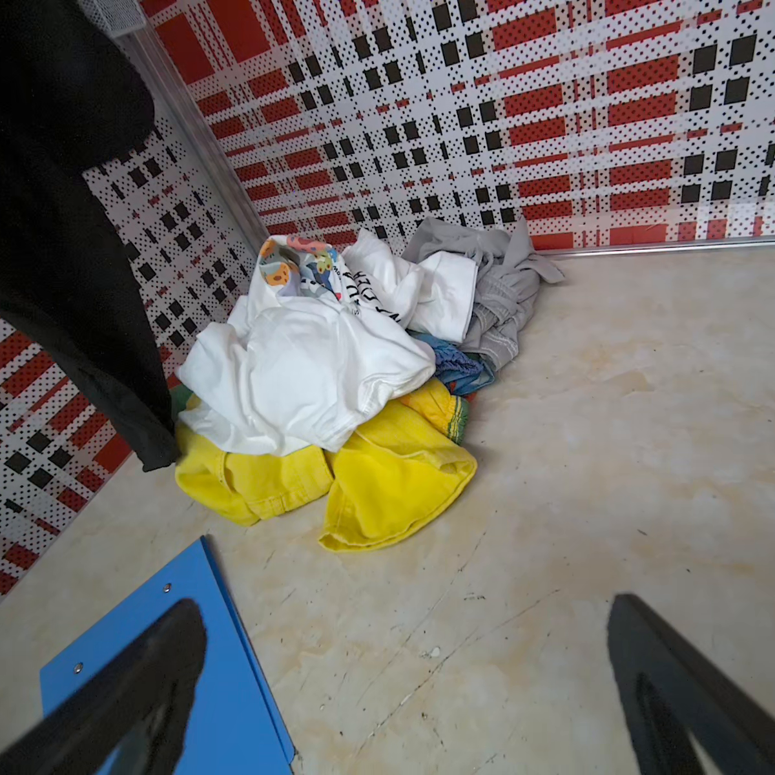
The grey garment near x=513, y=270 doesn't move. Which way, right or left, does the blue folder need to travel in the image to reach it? Right
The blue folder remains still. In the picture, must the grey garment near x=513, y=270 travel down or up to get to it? Down
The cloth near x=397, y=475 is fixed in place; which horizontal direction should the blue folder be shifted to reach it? Right
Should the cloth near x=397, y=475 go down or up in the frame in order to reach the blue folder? Down
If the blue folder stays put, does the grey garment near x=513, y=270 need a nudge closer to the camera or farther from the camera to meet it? Closer
